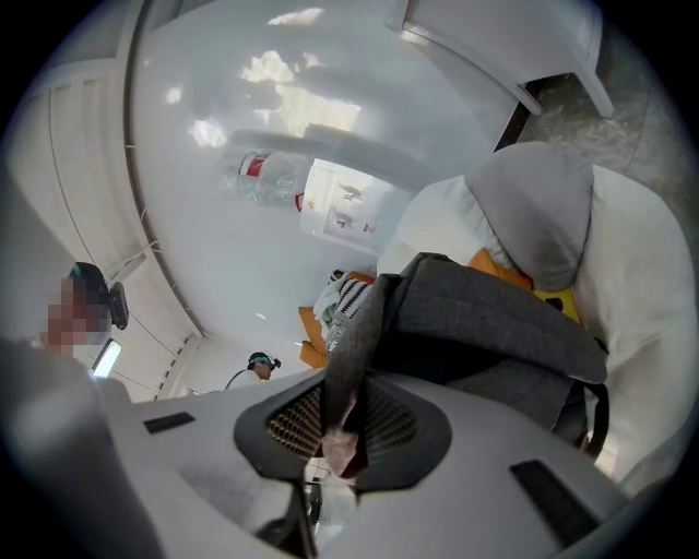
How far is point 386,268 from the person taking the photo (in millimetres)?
559

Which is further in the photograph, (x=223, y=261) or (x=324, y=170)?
(x=223, y=261)

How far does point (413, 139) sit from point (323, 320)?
43.89 inches

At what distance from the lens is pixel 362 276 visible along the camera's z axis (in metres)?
1.11

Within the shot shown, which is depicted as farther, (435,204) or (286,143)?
(286,143)

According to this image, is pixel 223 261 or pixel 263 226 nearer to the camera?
pixel 263 226

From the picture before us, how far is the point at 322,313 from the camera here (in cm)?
99.2

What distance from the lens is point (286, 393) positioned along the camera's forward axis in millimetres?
70

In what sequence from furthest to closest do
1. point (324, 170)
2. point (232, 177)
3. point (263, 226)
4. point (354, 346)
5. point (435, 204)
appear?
point (263, 226) > point (232, 177) > point (324, 170) > point (435, 204) > point (354, 346)

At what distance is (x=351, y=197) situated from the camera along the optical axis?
0.56 m

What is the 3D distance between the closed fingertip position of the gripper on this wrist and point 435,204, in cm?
42.9

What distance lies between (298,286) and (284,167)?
3.063 ft

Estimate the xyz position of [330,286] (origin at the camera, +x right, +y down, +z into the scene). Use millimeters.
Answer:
(-130, -8, 1006)

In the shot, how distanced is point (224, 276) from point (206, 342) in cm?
201.0

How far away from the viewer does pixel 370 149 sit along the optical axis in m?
0.64

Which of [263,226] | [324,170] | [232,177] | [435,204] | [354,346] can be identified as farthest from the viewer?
[263,226]

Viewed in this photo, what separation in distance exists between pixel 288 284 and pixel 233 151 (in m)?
0.99

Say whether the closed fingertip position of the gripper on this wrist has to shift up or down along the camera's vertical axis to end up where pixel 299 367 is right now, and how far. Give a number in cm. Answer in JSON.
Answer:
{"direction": "down", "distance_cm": 121.1}

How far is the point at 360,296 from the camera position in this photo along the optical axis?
930 mm

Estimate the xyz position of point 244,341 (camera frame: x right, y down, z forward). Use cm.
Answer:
(-167.5, 82.8, 226.6)

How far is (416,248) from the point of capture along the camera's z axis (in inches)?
17.99

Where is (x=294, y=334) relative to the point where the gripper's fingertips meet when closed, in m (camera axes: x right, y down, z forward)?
(-0.672, 0.500, 1.768)

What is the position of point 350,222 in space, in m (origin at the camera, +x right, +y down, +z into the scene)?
(-0.007, -0.257, 0.622)

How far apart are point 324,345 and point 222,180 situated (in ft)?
4.50

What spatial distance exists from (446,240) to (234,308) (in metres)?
2.10

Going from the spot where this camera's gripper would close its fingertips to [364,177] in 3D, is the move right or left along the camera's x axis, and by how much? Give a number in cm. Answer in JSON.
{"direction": "right", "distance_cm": 4.9}

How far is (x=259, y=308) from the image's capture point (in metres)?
1.62
